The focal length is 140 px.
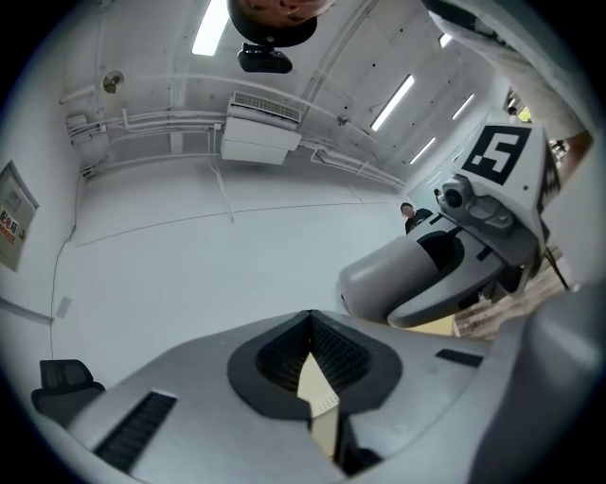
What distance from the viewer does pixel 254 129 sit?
50.92 inches

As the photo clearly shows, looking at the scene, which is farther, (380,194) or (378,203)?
(380,194)

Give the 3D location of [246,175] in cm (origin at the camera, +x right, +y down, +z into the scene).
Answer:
(-74.7, -87.2, 170.2)

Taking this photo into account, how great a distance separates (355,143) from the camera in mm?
3081

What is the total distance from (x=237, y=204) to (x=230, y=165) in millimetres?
717

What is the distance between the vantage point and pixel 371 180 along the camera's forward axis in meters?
4.050

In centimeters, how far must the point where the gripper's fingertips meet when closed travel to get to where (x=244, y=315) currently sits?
108.7

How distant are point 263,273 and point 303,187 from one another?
1474 mm

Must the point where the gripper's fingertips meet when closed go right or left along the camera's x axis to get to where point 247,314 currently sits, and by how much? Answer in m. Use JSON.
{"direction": "left", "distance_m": 0.433}

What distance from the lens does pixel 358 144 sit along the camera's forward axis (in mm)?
3135

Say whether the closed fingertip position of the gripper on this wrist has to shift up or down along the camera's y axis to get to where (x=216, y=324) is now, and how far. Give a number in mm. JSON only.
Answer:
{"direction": "down", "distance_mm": 538}

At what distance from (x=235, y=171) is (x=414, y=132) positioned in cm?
505.4

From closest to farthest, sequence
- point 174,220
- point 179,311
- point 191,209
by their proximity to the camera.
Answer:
point 179,311, point 174,220, point 191,209

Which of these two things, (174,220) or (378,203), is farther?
(378,203)

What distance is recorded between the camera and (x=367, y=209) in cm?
277.4

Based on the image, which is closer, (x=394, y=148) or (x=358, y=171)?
(x=358, y=171)

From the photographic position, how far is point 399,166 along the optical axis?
4.259 meters

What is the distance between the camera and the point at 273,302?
1106 mm

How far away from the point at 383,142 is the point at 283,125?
326.9 centimetres

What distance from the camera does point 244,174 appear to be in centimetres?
169.4

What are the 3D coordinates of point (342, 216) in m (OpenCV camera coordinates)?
(0.608, -0.406, 2.192)

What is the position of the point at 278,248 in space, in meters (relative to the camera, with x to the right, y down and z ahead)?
(-0.246, 0.064, 1.395)

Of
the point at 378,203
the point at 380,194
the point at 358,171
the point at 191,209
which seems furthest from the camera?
the point at 380,194

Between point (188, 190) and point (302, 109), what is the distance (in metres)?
2.014

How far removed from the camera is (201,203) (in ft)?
4.022

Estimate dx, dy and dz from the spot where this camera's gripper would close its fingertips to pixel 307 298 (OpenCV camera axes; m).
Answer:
(0.024, 0.470, 1.152)

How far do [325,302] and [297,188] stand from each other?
5.156 ft
